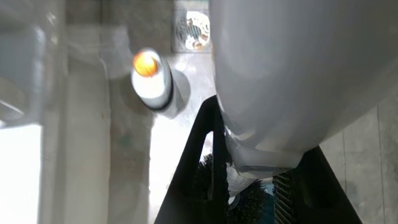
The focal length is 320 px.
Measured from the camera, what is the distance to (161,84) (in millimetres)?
491

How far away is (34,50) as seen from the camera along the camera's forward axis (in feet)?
0.986

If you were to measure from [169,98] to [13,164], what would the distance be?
0.935ft

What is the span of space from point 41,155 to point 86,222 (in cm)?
29.8

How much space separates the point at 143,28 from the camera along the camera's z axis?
0.756m

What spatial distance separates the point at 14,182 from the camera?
0.295 m

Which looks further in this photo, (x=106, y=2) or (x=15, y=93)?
(x=106, y=2)

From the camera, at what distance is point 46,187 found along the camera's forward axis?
0.309 meters

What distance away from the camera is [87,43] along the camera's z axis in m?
0.751

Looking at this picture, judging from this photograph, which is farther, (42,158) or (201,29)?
(201,29)

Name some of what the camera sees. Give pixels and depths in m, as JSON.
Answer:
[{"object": "orange cap", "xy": [145, 63], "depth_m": 0.454}]

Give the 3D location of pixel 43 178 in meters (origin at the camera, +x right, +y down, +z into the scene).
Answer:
(-0.144, 0.063, 0.305)

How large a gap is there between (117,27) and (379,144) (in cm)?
64.8

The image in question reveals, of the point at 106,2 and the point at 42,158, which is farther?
the point at 106,2

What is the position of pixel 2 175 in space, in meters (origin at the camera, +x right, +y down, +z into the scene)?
(-0.176, 0.057, 0.295)

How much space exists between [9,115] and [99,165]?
39.6cm

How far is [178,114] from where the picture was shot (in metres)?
0.723

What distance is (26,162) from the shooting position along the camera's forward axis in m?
0.297
